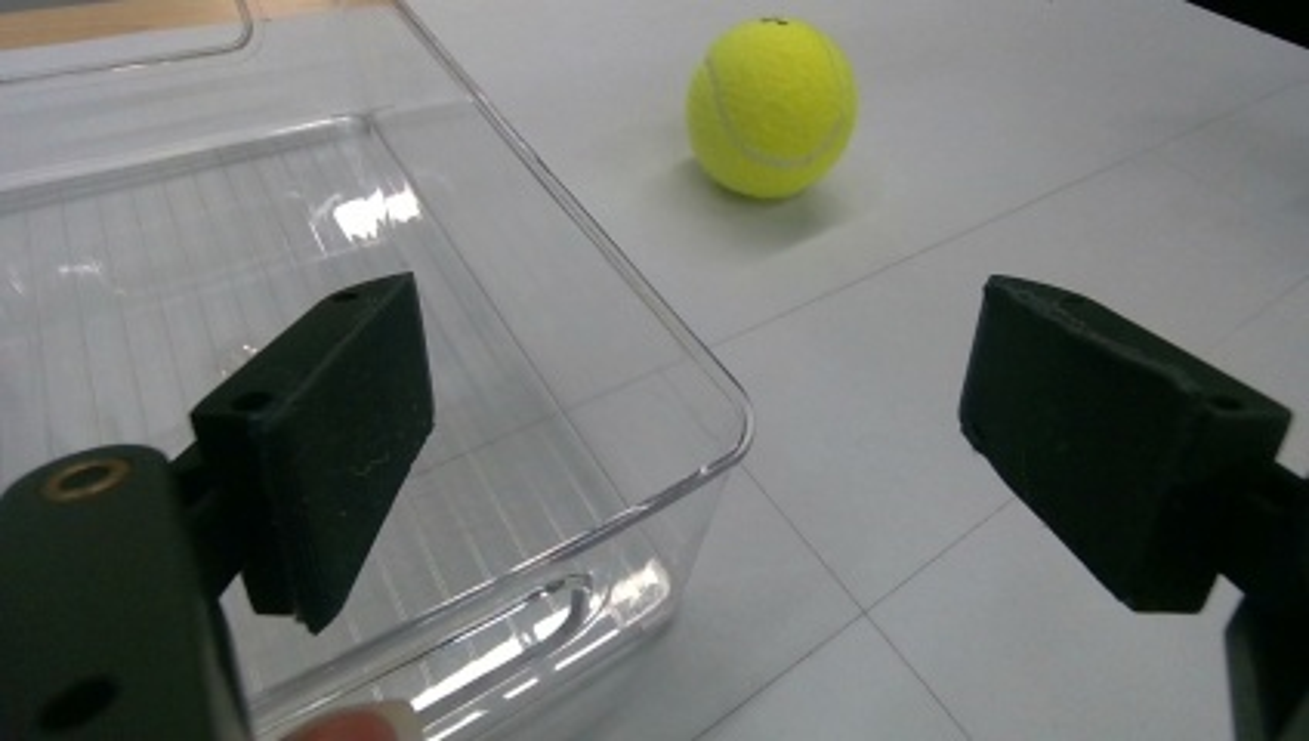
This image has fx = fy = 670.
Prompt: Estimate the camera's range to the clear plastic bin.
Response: 9.8 inches

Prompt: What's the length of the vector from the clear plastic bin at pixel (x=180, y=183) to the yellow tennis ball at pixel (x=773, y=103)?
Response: 8.7 inches

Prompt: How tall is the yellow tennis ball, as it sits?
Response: 2.5 inches

